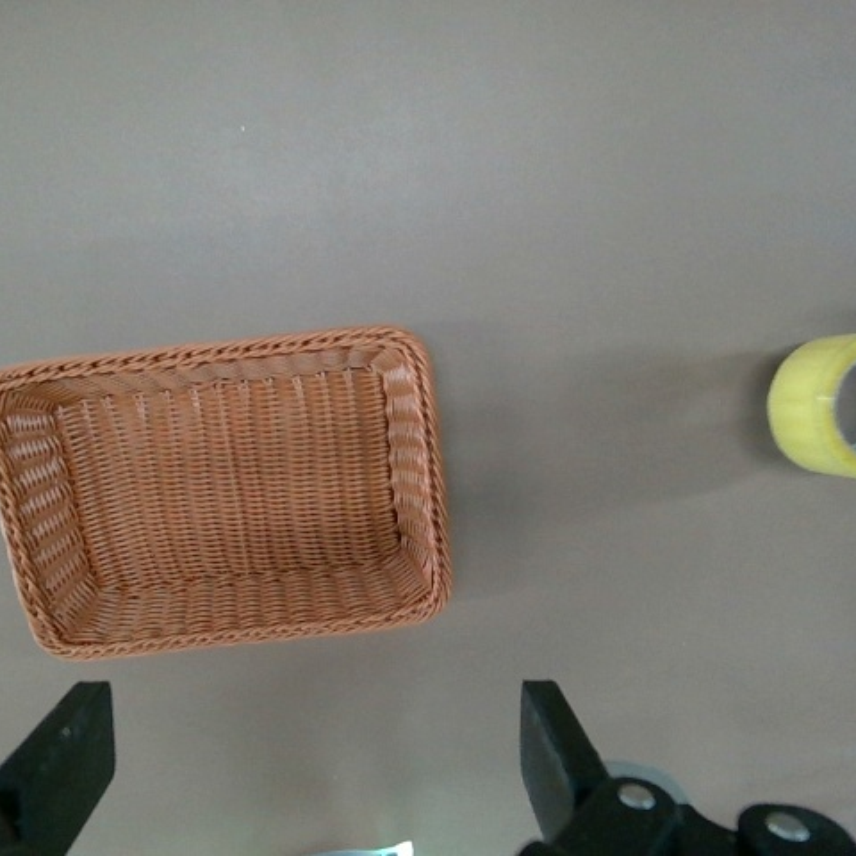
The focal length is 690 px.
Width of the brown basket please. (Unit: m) 0.240 meters
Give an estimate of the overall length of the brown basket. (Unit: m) 0.343 meters
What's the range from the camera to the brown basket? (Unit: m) 0.589 meters
